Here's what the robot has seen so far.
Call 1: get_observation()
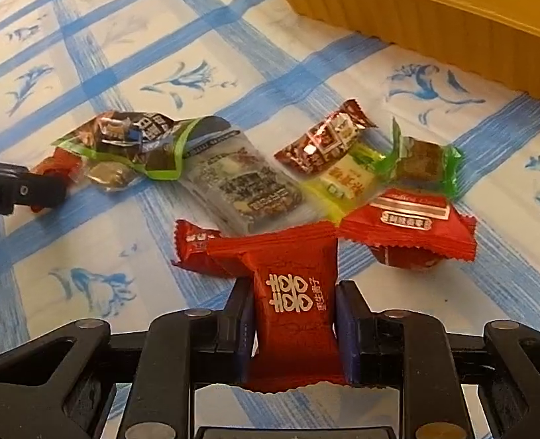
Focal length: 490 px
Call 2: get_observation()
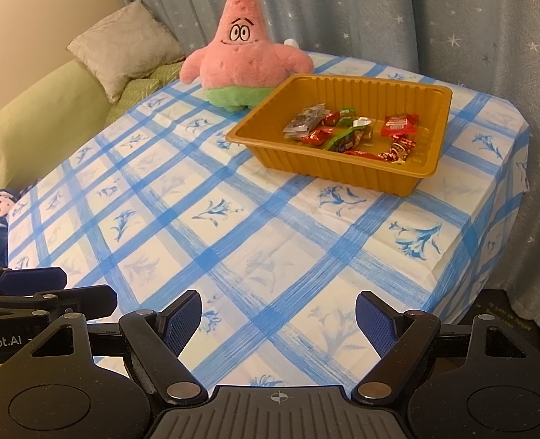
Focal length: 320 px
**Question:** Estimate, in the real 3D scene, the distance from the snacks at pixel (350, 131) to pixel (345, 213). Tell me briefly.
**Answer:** Somewhere around 132 millimeters.

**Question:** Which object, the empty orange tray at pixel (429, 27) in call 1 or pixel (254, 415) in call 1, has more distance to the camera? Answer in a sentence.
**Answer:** The empty orange tray at pixel (429, 27) in call 1 is the more distant one.

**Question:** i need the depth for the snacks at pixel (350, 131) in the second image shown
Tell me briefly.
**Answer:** Close to 434 millimeters.

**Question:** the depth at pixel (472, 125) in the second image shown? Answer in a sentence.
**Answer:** Its depth is about 431 millimeters.

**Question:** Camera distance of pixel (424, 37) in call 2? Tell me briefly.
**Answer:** 578 millimeters from the camera.

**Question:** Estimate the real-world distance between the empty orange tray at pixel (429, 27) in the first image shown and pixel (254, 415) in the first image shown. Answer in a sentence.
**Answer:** I'd say 224 millimeters.

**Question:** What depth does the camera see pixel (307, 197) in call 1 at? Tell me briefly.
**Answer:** Estimated at 236 millimeters.

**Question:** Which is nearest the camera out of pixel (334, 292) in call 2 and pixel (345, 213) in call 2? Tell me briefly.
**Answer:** Should be pixel (334, 292) in call 2.

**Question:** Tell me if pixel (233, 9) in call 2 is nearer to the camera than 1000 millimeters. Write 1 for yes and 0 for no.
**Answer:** 1

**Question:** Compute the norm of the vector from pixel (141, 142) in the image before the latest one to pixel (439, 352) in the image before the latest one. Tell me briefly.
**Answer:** About 222 millimeters, straight-line.

